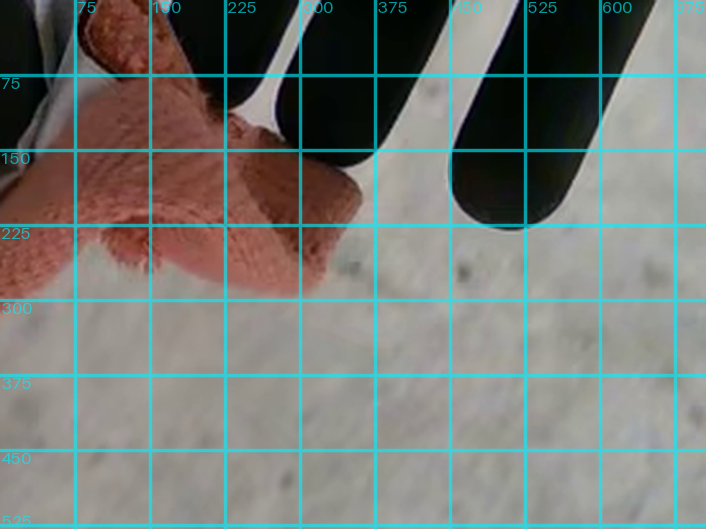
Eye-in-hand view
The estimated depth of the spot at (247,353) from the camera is 556 millimetres.
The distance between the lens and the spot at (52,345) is 537 millimetres.
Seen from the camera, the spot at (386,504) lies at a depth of 552 millimetres.
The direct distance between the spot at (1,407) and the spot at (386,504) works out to 211 millimetres.
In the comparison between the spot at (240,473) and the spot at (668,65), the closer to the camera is the spot at (240,473).
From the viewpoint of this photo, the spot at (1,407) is 525 millimetres away.
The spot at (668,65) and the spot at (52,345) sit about 401 millimetres from each other.
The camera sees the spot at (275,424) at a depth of 551 millimetres.
